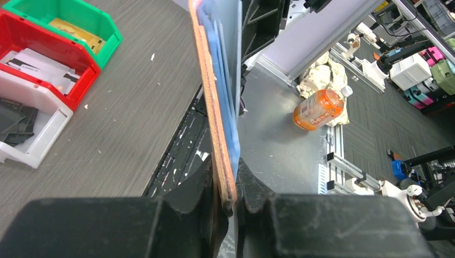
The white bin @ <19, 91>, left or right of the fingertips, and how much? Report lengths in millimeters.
left 353 millimeters
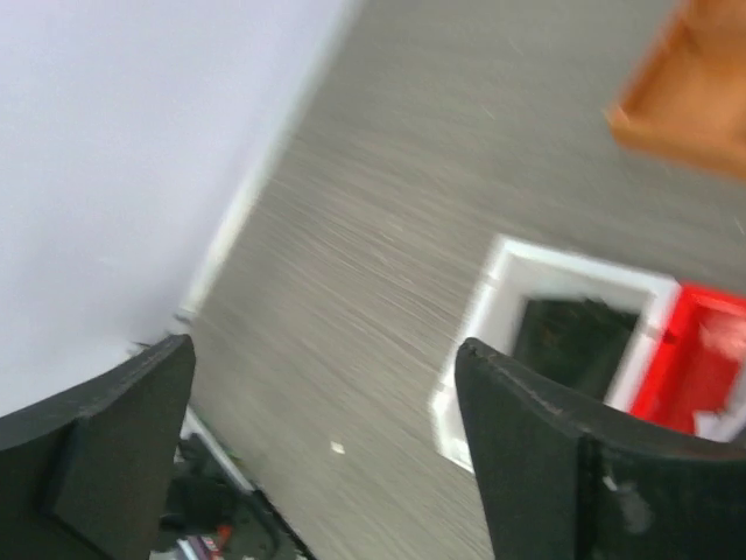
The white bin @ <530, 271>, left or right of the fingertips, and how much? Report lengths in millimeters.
right 159 millimeters
